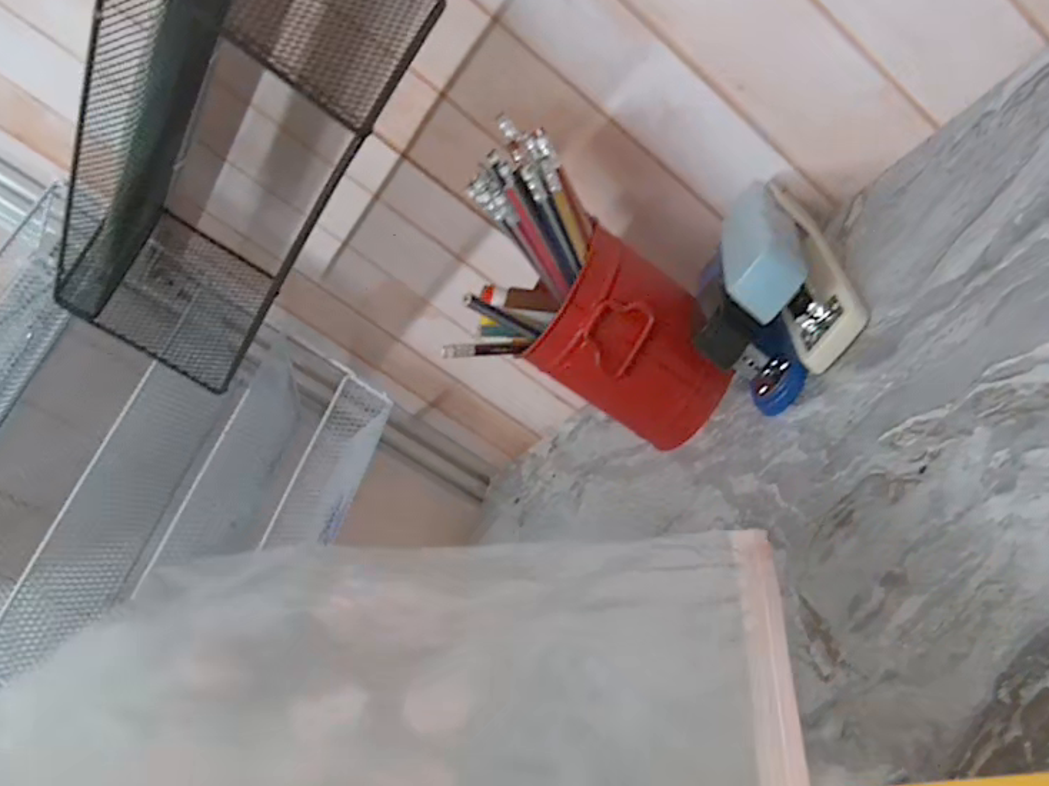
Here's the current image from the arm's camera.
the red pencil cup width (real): 4.4 inches
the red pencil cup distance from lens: 22.8 inches
